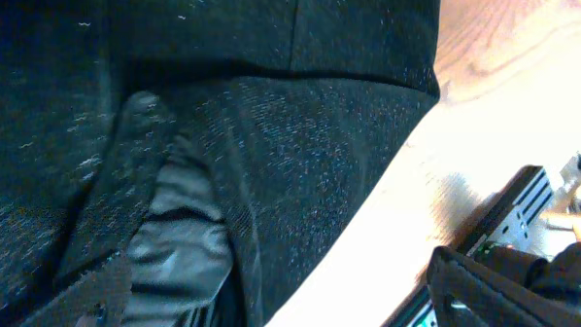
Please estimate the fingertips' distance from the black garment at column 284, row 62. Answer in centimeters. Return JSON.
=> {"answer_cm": 24.4}
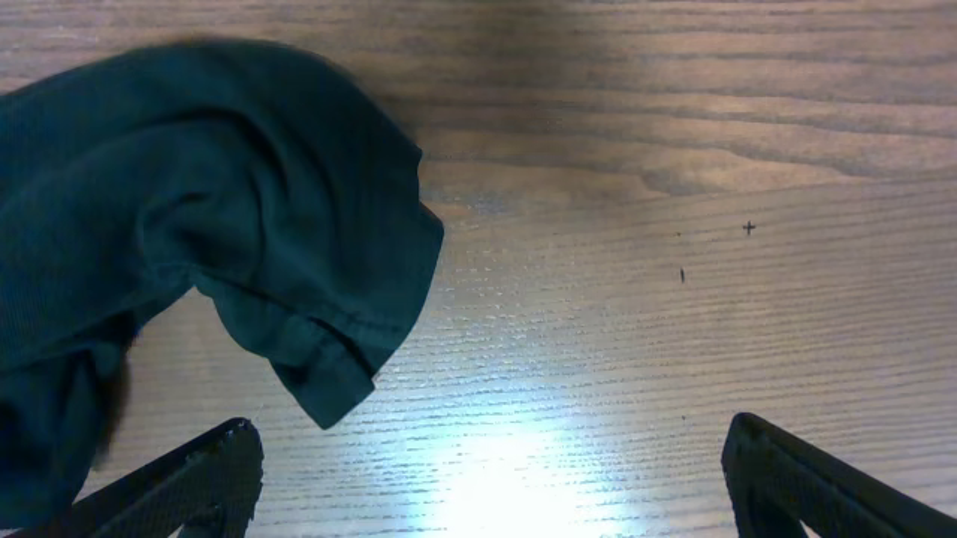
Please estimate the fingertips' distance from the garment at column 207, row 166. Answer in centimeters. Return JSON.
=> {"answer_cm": 15.0}
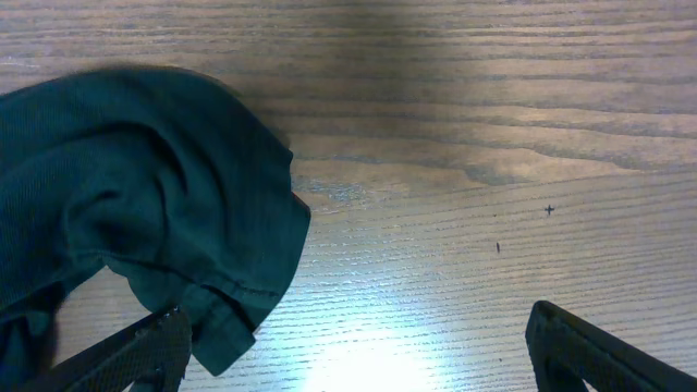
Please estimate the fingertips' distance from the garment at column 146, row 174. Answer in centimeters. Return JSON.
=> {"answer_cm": 12.8}
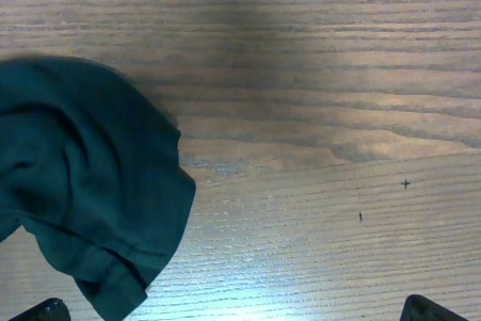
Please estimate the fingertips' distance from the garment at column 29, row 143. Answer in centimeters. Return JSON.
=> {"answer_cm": 15.2}
